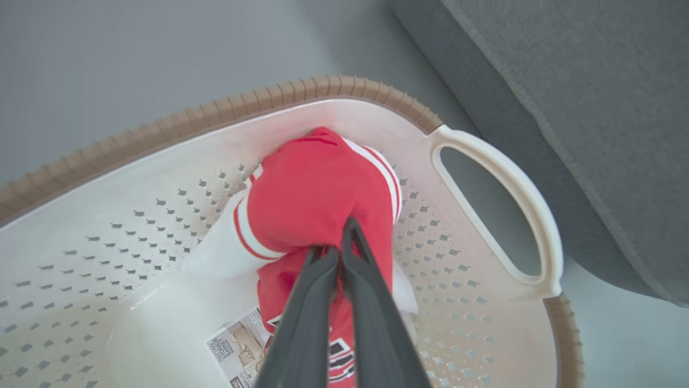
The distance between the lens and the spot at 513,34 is 22 centimetres.
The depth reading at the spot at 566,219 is 27 centimetres.
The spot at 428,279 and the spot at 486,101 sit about 20 centimetres from each other.
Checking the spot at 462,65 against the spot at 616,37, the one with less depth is the spot at 616,37.
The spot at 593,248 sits 26 centimetres from the camera.
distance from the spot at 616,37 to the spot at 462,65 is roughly 12 centimetres
